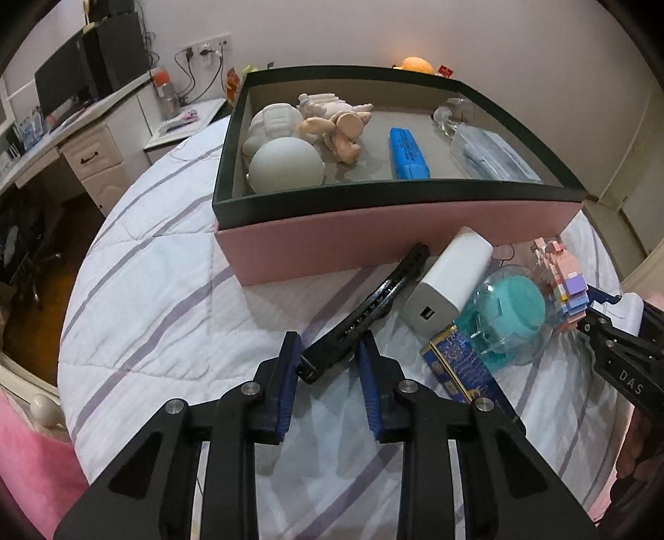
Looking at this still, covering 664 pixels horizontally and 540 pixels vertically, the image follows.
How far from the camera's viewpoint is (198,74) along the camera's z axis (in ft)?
2.670

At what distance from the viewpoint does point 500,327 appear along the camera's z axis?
100mm

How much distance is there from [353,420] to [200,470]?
3.02 inches

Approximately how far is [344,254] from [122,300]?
142mm

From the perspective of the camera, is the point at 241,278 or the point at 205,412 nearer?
the point at 205,412

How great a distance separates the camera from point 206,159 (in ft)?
0.665

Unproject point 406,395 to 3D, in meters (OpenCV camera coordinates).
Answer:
(0.025, 0.038, 0.070)

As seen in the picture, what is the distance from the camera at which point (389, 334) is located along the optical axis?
0.123m

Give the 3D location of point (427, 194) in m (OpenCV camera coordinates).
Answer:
(0.046, -0.036, 0.106)

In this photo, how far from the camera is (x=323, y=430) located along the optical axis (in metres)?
0.097

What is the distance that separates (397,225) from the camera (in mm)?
117

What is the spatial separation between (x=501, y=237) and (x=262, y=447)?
0.189 m

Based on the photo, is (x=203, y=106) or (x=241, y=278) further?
(x=203, y=106)

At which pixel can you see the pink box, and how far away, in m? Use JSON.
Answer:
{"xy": [394, 224], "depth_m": 0.117}

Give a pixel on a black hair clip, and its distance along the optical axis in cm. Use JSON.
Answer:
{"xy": [365, 312], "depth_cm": 11.7}

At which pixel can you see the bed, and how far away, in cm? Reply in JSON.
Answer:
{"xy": [166, 291], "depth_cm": 13.0}

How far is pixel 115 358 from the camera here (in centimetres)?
10.5

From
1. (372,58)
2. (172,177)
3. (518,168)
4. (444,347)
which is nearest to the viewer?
(444,347)

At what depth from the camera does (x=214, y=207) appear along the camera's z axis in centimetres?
9.2

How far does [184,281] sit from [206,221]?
0.048 metres
